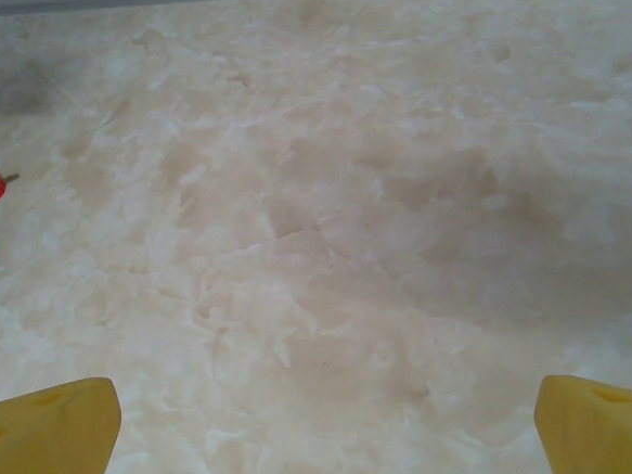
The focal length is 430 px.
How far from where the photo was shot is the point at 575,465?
0.080 metres

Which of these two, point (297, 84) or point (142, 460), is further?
point (297, 84)

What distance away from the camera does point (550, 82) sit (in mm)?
298

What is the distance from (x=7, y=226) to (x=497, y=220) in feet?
1.400

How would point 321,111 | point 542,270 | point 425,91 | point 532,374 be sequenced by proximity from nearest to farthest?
point 532,374, point 542,270, point 425,91, point 321,111

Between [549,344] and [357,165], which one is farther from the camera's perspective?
[357,165]

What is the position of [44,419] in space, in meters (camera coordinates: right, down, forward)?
(-0.046, 0.031, 0.073)

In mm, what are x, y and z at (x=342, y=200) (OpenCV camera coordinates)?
(19, -27, 307)

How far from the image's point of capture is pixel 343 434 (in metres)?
0.240

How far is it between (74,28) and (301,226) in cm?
43.9

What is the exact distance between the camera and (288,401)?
0.257 metres

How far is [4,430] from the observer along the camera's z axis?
70mm

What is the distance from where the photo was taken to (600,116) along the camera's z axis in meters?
0.277

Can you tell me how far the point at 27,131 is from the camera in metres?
0.460

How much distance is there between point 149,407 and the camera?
28.1 centimetres

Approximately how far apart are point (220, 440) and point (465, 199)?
0.712 ft

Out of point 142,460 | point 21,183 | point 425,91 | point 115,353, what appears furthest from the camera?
point 21,183

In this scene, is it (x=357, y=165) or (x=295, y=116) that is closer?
(x=357, y=165)

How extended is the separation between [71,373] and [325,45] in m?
0.338

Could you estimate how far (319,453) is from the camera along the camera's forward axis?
23.9cm

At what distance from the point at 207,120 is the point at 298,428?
27.0 cm

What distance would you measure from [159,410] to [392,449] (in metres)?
0.152

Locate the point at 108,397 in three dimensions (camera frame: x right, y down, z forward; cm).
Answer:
(-4.4, 3.4, 9.1)
